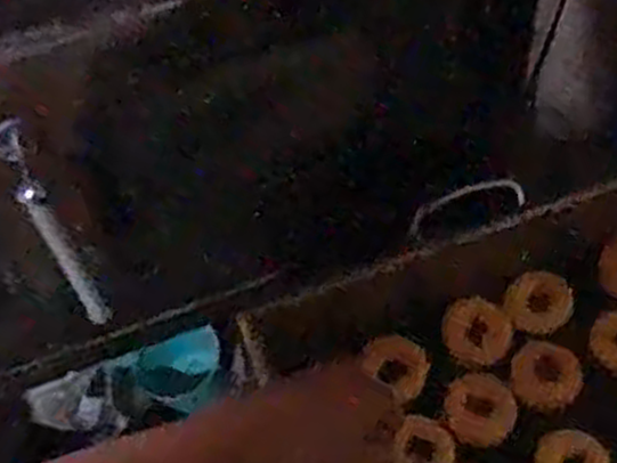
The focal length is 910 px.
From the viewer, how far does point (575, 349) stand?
0.927 m

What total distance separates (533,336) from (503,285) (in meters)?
0.061

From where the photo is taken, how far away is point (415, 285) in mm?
935

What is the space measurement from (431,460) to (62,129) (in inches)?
18.54

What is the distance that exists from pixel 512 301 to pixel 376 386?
0.166m

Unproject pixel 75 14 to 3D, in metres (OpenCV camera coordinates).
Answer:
(-0.202, -0.190, 0.810)

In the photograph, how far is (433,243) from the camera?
935 millimetres

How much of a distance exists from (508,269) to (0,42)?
53.0cm

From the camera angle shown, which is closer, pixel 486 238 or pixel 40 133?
pixel 40 133

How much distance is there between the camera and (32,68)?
0.812 meters

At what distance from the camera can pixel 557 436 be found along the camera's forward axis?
2.842ft

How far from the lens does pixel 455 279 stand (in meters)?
0.940

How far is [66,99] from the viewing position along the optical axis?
844mm

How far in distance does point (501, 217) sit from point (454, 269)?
73 mm

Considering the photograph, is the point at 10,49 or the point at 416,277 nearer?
the point at 10,49

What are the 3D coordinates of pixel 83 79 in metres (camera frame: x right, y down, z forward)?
(-0.203, -0.138, 0.844)

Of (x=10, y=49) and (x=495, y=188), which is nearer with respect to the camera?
(x=10, y=49)

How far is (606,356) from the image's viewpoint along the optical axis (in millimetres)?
922

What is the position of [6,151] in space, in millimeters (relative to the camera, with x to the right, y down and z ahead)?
(-269, -72, 835)

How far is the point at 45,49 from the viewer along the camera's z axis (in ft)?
2.662

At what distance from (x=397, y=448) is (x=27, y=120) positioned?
1.521ft
